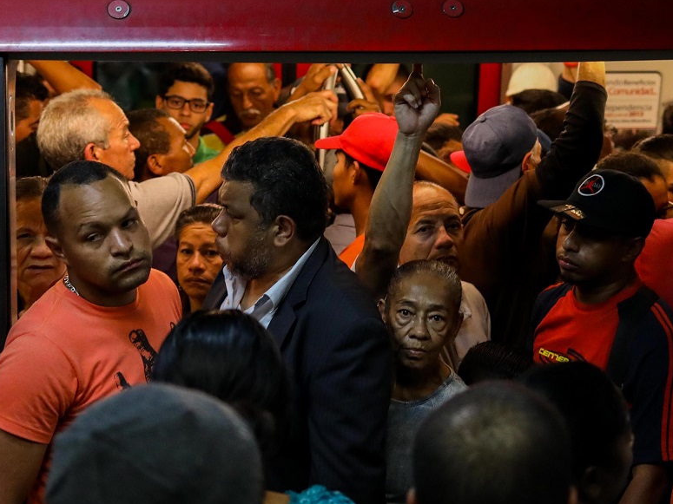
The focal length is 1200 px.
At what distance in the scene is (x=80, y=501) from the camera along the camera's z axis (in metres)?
1.47

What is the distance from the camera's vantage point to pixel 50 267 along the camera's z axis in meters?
4.09

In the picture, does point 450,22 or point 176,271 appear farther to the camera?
point 176,271

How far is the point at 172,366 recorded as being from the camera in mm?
2055

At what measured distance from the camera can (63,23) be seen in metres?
3.10

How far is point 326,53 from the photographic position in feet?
10.2

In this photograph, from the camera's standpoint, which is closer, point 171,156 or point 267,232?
point 267,232

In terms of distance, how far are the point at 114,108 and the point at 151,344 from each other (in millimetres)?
1431

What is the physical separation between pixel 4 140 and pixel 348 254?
140cm

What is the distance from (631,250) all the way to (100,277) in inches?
58.4

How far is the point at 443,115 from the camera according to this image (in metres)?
6.39

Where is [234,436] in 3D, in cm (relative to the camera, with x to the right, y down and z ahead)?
(-13, 23, 152)

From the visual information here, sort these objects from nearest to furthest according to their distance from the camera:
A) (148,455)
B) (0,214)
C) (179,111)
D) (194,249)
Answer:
(148,455) < (0,214) < (194,249) < (179,111)

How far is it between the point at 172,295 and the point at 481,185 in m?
1.64

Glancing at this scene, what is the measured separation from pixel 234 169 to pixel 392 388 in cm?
71

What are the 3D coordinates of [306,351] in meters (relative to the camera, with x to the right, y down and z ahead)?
(-0.07, 0.24, 2.84)

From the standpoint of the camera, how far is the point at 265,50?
3099 mm

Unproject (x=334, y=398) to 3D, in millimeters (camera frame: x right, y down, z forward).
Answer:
(-3, 333, 2737)

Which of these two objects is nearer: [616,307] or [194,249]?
[616,307]

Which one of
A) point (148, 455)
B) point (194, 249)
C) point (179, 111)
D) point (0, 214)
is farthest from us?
point (179, 111)

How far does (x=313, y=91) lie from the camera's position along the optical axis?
5517 mm

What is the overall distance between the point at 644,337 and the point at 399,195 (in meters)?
0.79

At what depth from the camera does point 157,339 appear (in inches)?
124
